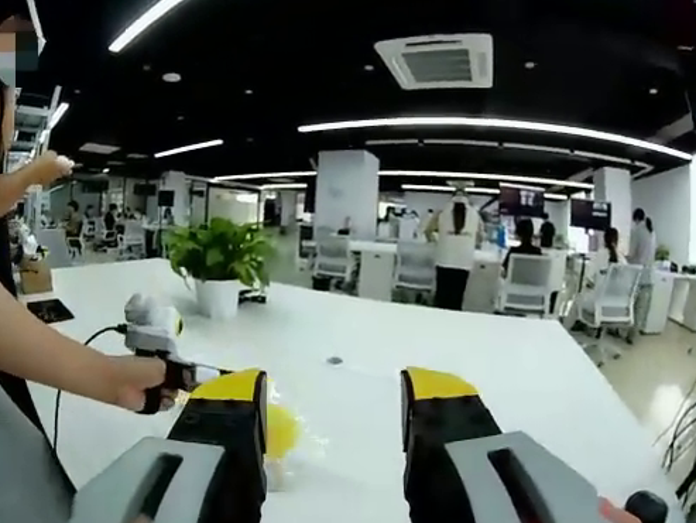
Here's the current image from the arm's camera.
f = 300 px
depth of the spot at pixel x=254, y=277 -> 0.89 metres.
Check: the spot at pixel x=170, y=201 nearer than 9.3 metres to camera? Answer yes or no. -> Yes.
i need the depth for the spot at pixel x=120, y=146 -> 4.47 metres.
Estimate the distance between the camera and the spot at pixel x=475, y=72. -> 2.09 metres.
